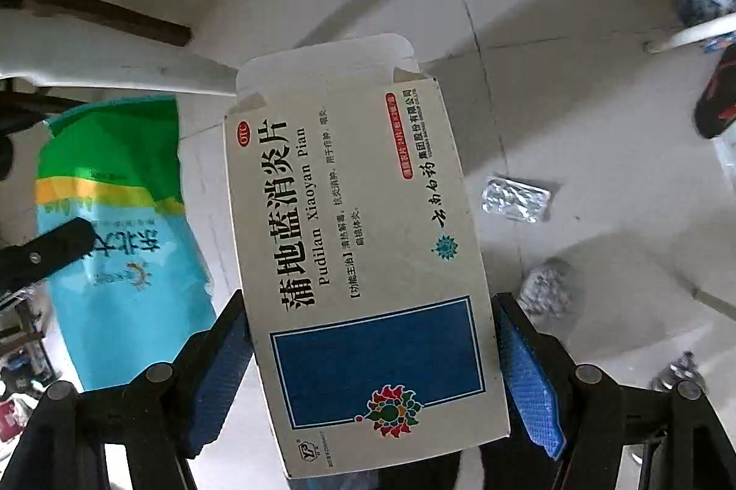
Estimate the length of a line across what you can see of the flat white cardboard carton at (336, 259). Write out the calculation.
Actual size ≈ 7.2 cm
Opposite edges: (241, 278), (475, 232)
Size in the image = √((475 - 241)² + (278 - 232)²) = 238 px
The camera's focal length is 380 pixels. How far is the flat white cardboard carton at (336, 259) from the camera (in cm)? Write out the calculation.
Depth = focal length · actual size / size in the image = 380 · 7.2 / 238 = 11.5 cm
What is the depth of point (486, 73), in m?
0.604
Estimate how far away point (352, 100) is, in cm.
11.6
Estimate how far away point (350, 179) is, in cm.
11.2
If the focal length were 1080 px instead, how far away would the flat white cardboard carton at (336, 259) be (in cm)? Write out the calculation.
Depth = focal length · actual size / size in the image = 1080 · 7.2 / 238 = 32.7 cm
